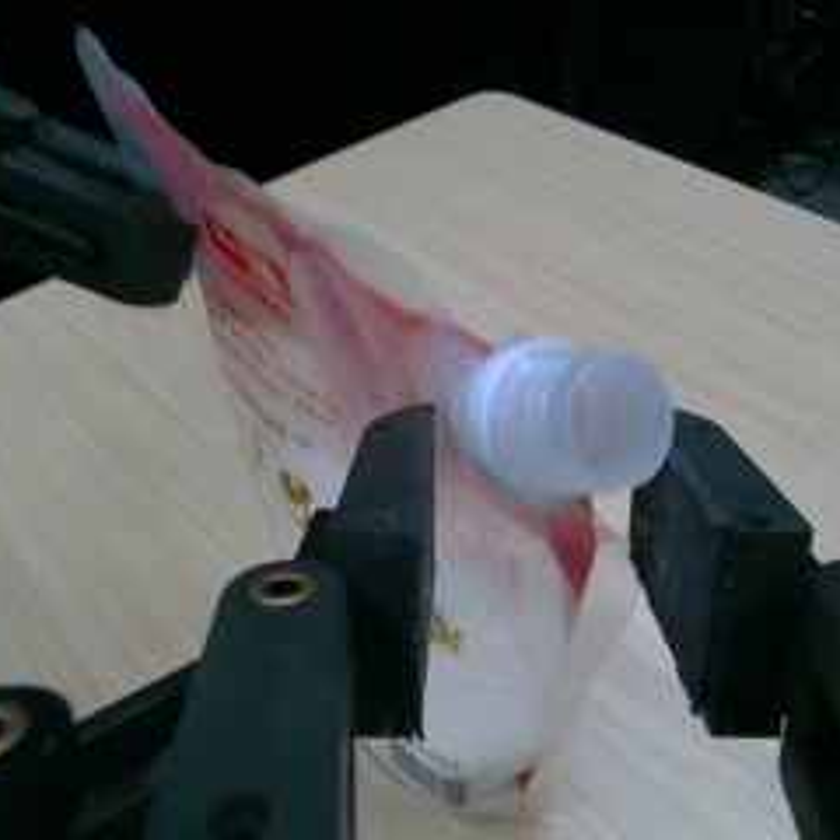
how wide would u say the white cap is about 0.016 m
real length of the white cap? about 0.023 m
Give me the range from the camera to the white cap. about 0.074 m
